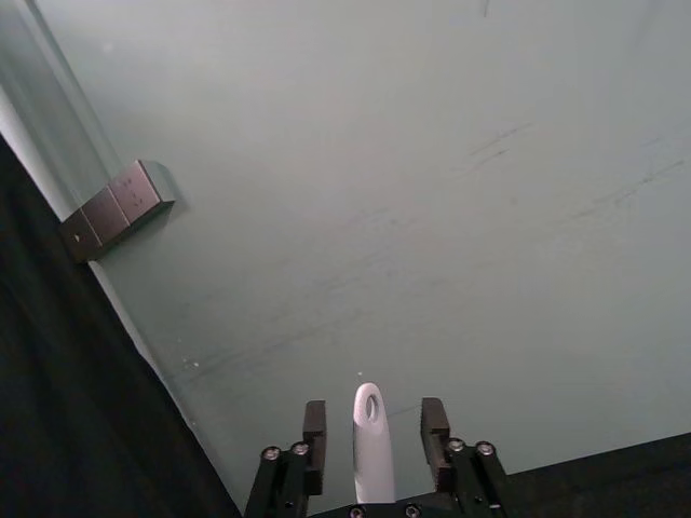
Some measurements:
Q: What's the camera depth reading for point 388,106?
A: 64.2 cm
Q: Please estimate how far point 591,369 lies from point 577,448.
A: 13.5 cm
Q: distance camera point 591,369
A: 62.9 cm
